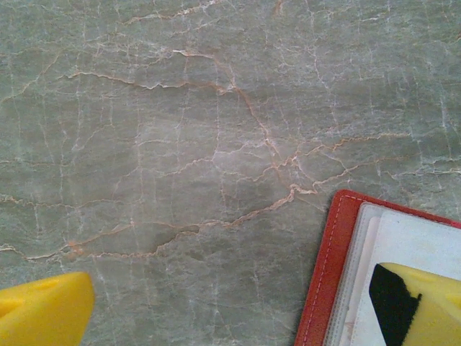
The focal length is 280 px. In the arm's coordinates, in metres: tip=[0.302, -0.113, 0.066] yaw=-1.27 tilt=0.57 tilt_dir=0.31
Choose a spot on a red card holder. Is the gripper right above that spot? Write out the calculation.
Red card holder: pixel (346, 202)
Where the gripper would land: (232, 252)
Error right in the image ≈ 0.058 m
Error up in the image ≈ 0.025 m
Image right, in the arm's axes = (cos(yaw), sin(yaw)) = (cos(-1.27), sin(-1.27)) = (0.296, -0.955)
Image up, in the arm's axes = (-sin(yaw), cos(yaw)) = (0.955, 0.296)
Move = error right × image right + error up × image up = 0.058 × (0.296, -0.955) + 0.025 × (0.955, 0.296) = (0.041, -0.048) m
Goal = tip + move = (0.302, -0.113) + (0.041, -0.048) = (0.343, -0.161) m
Distance to move = √(0.041² + (-0.048)²) = 0.063 m
Lined up (within 0.02 m)? 0.063 ≥ 0.02, so no
